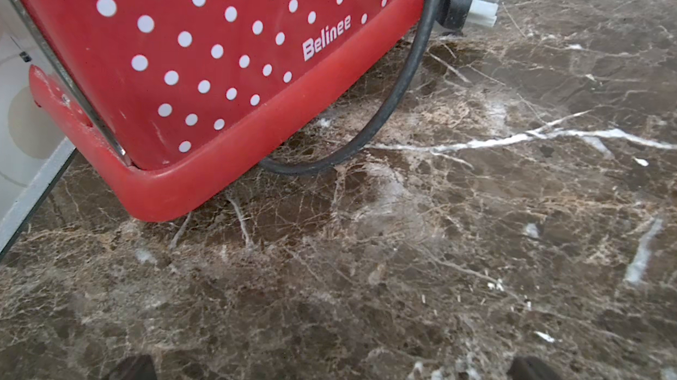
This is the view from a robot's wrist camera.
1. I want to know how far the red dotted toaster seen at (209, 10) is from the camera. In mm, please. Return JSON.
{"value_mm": 157}
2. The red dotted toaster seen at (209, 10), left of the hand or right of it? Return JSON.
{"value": "left"}
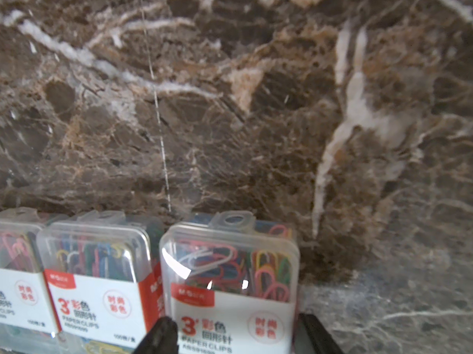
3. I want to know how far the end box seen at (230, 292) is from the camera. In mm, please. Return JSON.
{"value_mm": 92}
